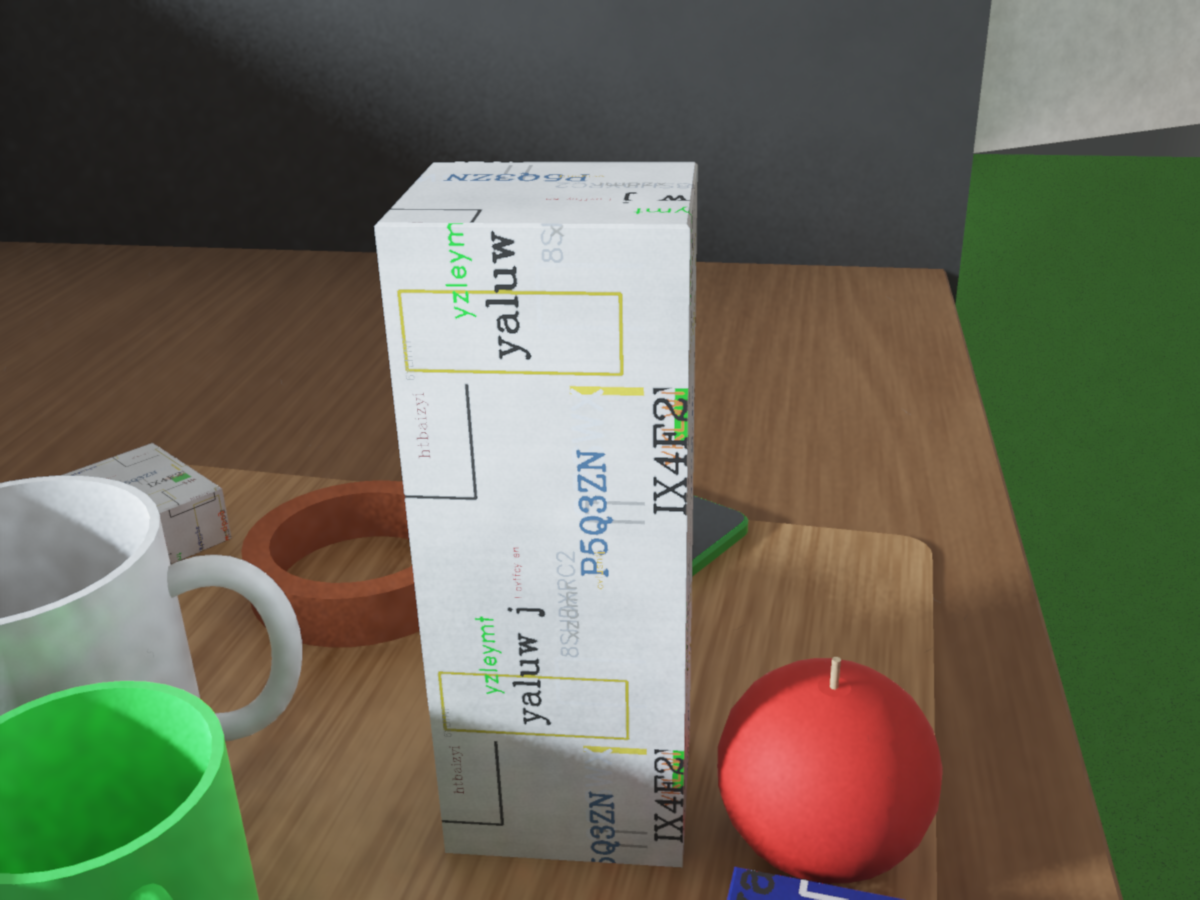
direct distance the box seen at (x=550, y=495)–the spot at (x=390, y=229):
0.082 m
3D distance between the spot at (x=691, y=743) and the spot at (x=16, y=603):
0.243 m
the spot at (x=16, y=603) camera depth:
0.415 m
